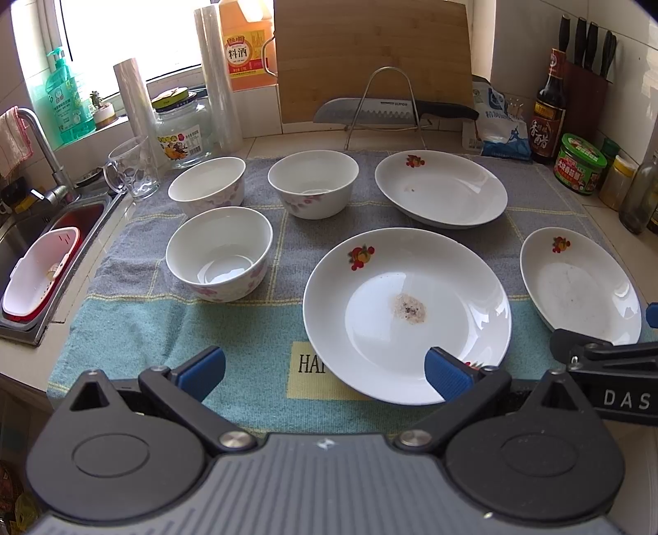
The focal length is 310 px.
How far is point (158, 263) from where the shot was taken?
337 mm

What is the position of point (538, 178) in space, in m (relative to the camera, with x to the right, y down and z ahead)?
(0.387, -0.178, 0.437)

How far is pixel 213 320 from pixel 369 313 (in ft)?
0.494

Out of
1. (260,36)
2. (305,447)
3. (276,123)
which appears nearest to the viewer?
(305,447)

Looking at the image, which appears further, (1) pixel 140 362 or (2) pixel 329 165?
(2) pixel 329 165

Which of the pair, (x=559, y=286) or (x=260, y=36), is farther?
(x=260, y=36)

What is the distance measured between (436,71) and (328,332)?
49.6cm

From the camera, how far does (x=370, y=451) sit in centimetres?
5.6

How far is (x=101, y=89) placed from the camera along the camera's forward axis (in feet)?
1.663

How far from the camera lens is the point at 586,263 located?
28.6cm

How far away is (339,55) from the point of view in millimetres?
423

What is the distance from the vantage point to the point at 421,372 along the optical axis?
23.2 cm

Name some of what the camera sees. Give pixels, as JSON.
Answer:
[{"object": "glass mug", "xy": [134, 169]}]

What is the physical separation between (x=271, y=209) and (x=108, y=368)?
284 millimetres

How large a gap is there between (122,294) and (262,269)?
195 millimetres

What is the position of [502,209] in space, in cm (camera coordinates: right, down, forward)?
(21.9, -8.3, 32.8)

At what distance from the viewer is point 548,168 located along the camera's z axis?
46.9 cm

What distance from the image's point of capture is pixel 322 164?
15.58 inches
